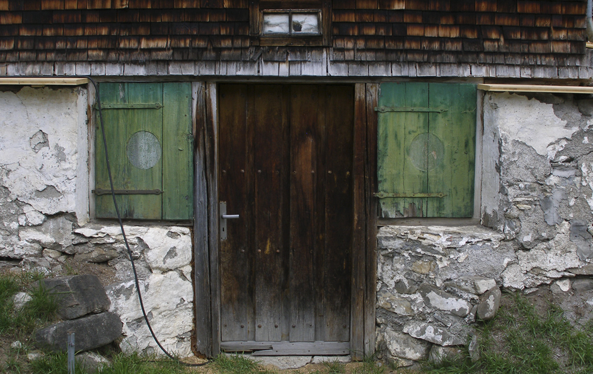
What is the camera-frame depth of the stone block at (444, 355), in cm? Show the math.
Edge pixels: (429, 353), (463, 357)
Actual size parallel to the image plane ≈ 25.6 cm
Size in the image = √((463 − 429)² + (357 − 353)²) = 34 px
Focal length ≈ 420 px
Depth = focal length × actual size / size in the image = 420 × 25.6 / 34 = 316.2 cm
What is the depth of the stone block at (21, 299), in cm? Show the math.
Edge pixels: (14, 308), (30, 295)
Actual size parallel to the image plane ≈ 14.4 cm
Size in the image = √((30 − 14)² + (308 − 295)²) = 21 px
Depth = focal length × actual size / size in the image = 420 × 14.4 / 21 = 288.0 cm
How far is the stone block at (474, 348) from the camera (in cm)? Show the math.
Edge pixels: (472, 337), (478, 360)
Actual size parallel to the image plane ≈ 16.8 cm
Size in the image = √((478 − 472)² + (360 − 337)²) = 24 px
Depth = focal length × actual size / size in the image = 420 × 16.8 / 24 = 294.0 cm
